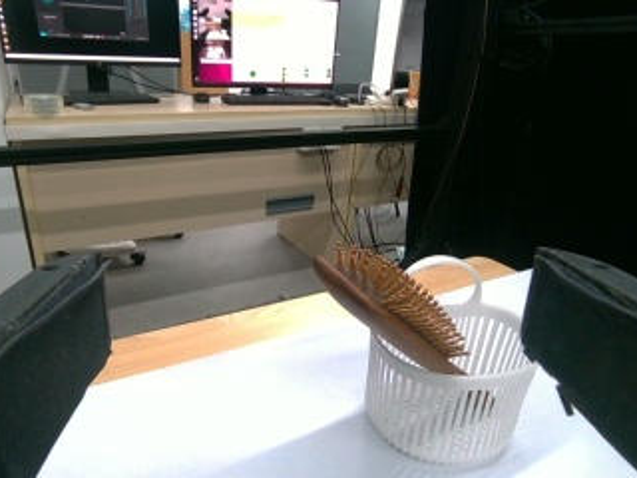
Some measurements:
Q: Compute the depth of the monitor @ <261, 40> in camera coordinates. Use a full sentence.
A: The depth of the monitor @ <261, 40> is 170.7 cm.
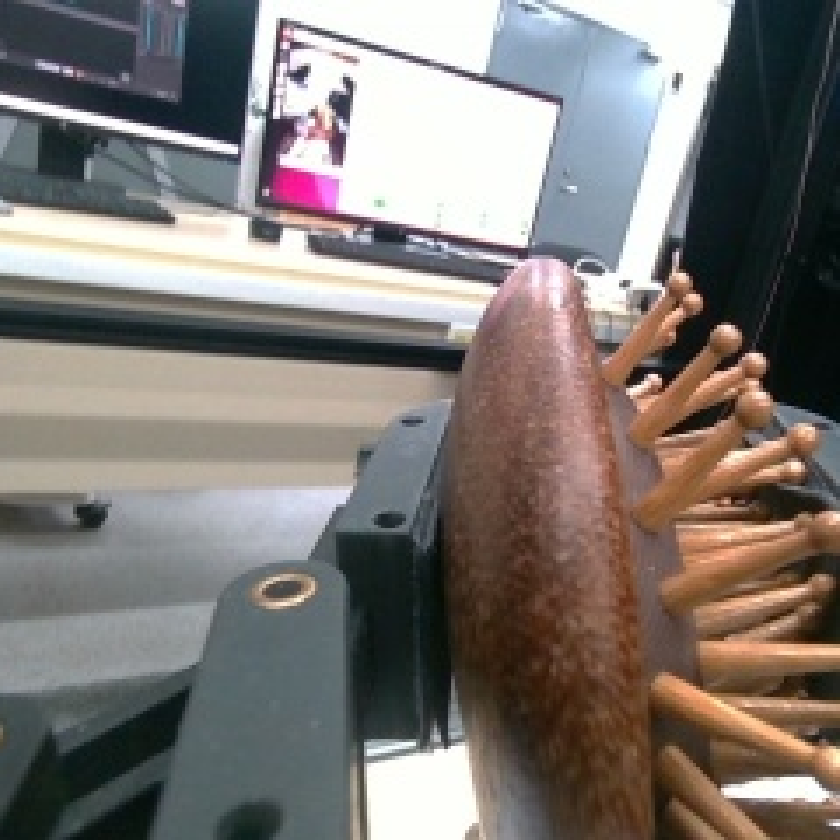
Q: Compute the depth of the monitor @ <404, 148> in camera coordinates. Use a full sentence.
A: The depth of the monitor @ <404, 148> is 158.7 cm.
